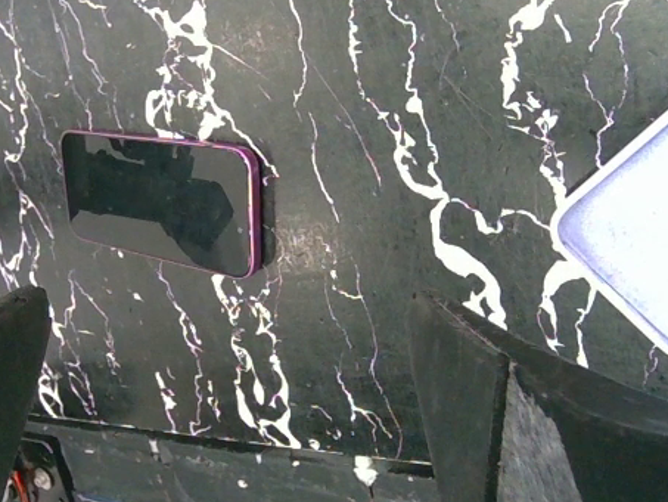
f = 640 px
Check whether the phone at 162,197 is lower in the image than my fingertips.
No.
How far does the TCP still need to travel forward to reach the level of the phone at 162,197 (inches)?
6
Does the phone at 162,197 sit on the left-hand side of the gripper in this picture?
Yes.
